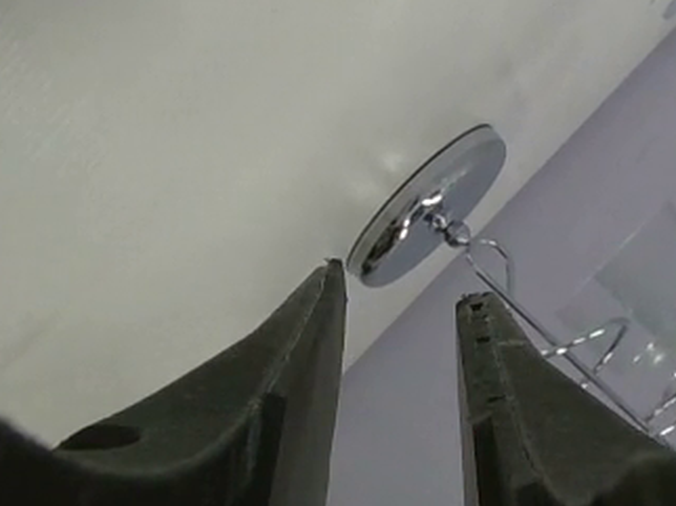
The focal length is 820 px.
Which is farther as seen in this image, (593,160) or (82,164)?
(593,160)

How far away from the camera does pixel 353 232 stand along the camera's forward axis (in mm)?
530

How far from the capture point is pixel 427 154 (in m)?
0.52

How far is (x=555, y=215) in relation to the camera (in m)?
0.94

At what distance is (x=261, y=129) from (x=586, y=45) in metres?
0.40

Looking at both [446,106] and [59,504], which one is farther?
[446,106]

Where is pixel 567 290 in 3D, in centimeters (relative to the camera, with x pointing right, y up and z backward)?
(26.8, -4.4, -93.5)

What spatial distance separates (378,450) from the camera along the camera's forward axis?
0.99 metres

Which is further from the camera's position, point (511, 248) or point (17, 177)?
point (511, 248)

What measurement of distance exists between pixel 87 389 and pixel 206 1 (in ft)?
0.74

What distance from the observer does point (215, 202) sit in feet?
1.11

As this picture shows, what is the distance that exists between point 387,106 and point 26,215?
0.645ft

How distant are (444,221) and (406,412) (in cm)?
44.2

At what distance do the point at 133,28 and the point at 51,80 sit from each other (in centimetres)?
2.4

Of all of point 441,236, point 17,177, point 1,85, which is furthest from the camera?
point 441,236

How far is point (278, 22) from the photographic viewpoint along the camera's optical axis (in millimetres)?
264

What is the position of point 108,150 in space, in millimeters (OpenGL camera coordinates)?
(-67, 31, -252)

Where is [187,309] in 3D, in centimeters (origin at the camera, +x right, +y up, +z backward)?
(-7.1, -2.7, -41.1)

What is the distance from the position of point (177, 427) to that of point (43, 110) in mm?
157

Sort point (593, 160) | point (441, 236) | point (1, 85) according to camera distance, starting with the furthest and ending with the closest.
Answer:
point (593, 160), point (441, 236), point (1, 85)

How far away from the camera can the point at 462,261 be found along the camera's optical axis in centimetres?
96.0

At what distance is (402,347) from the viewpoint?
3.211 feet

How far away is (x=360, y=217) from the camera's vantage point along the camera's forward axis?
1.681 ft
